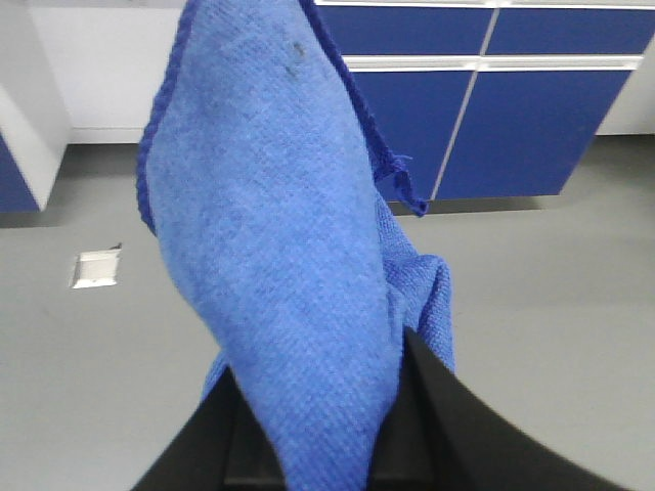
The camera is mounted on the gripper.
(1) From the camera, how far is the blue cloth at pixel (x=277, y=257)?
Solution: I'd say 0.10 meters.
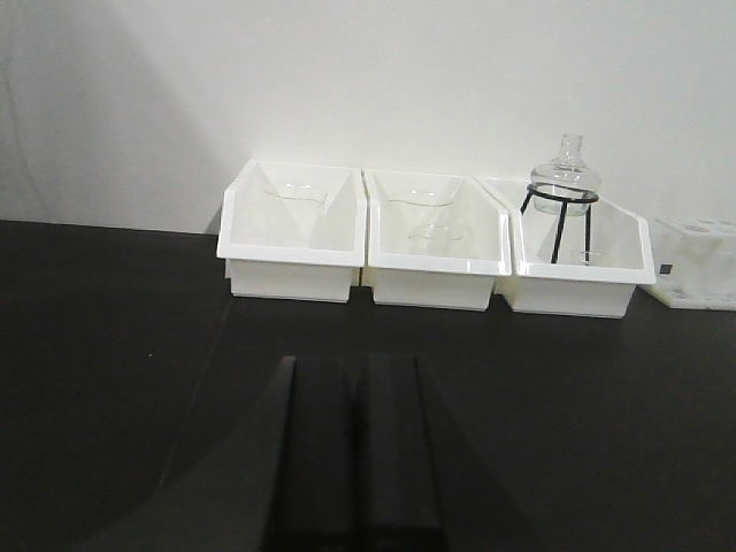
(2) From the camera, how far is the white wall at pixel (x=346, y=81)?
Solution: I'd say 0.73 meters.
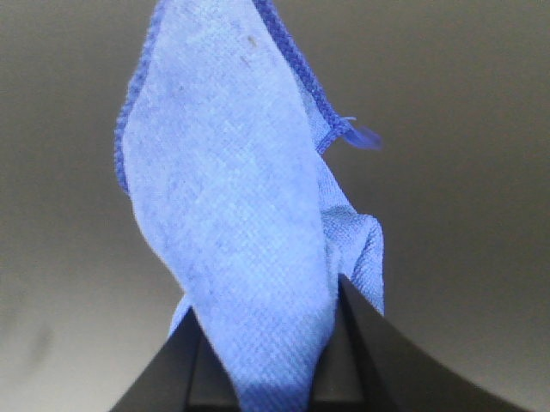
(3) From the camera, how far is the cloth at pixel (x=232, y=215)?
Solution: I'd say 0.09 meters.
